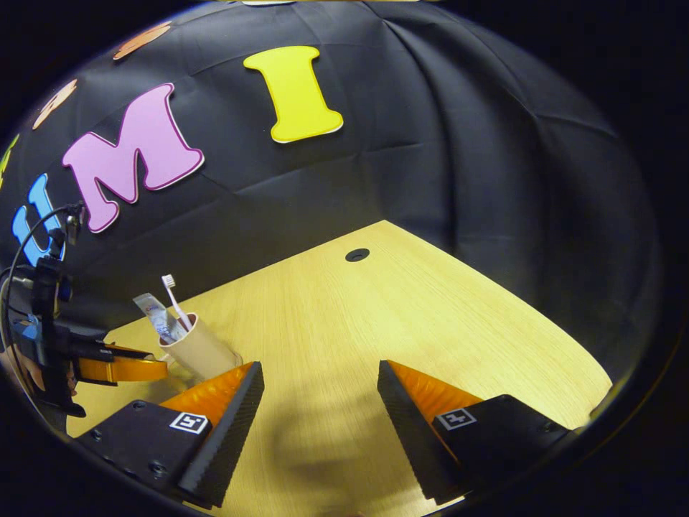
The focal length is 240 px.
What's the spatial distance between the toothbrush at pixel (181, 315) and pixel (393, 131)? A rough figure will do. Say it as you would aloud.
Six hundred twenty-six millimetres
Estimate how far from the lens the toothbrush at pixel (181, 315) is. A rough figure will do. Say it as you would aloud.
Two hundred sixty-four millimetres
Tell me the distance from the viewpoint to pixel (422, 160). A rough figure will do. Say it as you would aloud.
Five hundred forty-four millimetres
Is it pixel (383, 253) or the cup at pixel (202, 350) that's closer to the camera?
The cup at pixel (202, 350)
